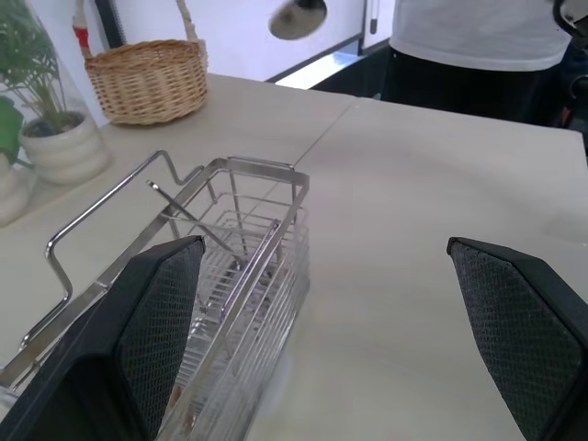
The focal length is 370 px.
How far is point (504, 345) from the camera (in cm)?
7.6
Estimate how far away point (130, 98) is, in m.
0.589
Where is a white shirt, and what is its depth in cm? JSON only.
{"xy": [479, 36], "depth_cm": 76.0}
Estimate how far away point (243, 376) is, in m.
0.246
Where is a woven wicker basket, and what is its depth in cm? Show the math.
Position in the image: (146, 83)
Edges: (90, 79), (206, 53)
Size in pixels = √((206 - 90)² + (79 - 53)²) = 119 px
Actual size ≈ 20.2 cm
Distance = focal length × actual size / size in pixels = 370 × 20.2 / 119 = 62.8 cm
